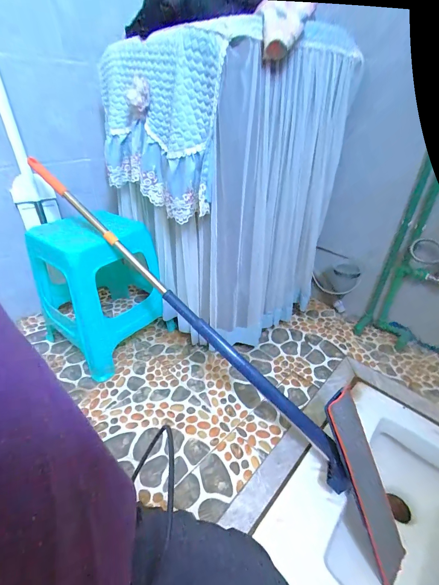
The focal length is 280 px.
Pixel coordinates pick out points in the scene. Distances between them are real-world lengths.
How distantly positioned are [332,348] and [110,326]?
82.7cm

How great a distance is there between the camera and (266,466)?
720 millimetres

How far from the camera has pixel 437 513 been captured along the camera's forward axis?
2.517 feet

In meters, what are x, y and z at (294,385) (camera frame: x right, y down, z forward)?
(0.252, 0.311, 0.939)

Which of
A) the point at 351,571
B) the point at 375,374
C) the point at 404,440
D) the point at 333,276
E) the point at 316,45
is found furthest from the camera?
the point at 333,276

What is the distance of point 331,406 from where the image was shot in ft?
2.148

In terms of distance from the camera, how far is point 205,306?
1.003 metres

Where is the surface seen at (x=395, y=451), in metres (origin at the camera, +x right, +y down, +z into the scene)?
(0.543, 0.493, 0.868)

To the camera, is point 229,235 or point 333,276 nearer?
point 229,235

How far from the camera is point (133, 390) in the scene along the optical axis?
0.913m

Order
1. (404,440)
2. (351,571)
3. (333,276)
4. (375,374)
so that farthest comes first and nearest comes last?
(333,276)
(375,374)
(404,440)
(351,571)

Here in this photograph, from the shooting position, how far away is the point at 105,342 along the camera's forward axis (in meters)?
0.975

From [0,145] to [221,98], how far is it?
2.382ft

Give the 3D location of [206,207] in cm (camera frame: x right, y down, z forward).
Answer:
(-3.5, -22.0, 72.4)

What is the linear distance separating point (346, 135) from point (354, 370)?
0.823 m

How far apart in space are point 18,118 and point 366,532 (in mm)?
2011

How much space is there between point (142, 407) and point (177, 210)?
591mm

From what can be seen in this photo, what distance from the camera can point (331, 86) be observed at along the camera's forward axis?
833 millimetres

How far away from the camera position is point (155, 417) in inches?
32.59

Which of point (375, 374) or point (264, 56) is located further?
point (375, 374)

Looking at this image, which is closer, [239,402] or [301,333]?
[239,402]

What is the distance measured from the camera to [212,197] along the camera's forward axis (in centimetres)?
71.6

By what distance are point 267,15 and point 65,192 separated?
668 millimetres
